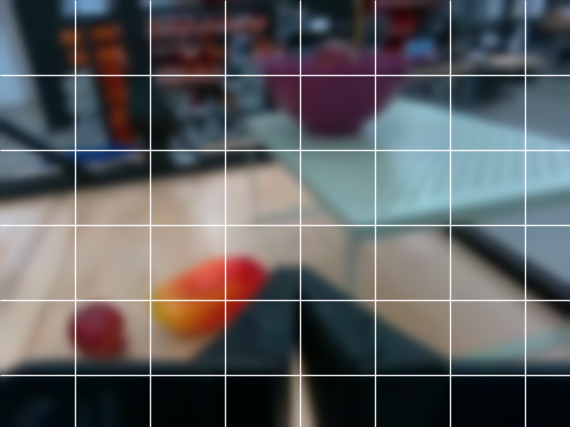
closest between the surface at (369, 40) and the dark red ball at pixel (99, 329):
the dark red ball at pixel (99, 329)
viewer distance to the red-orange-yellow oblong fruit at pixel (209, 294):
35.2 centimetres
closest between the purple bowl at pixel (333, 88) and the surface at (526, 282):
the purple bowl at pixel (333, 88)
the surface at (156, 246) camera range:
51.7 centimetres
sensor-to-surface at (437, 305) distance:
39.9 centimetres
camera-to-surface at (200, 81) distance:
226.5 centimetres
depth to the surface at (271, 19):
229.1 centimetres
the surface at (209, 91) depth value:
233.4 centimetres
